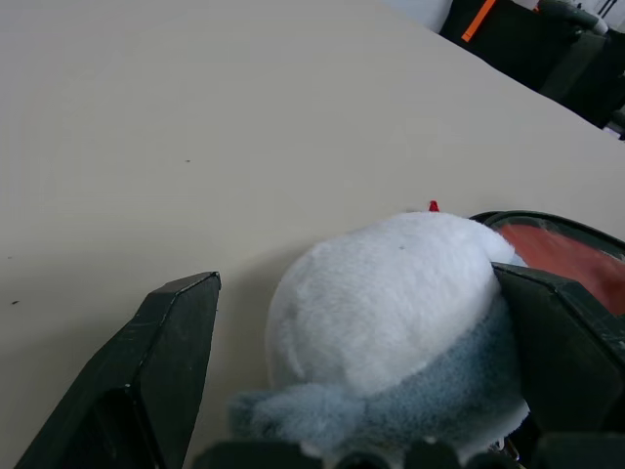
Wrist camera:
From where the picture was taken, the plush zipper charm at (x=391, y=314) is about 8.1cm away.
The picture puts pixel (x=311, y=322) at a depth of 8.4cm.
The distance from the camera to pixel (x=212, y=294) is 9.9cm.
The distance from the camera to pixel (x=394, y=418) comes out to 7.4cm.
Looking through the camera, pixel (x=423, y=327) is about 8.1cm away.
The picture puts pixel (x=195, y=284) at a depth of 8.8cm.
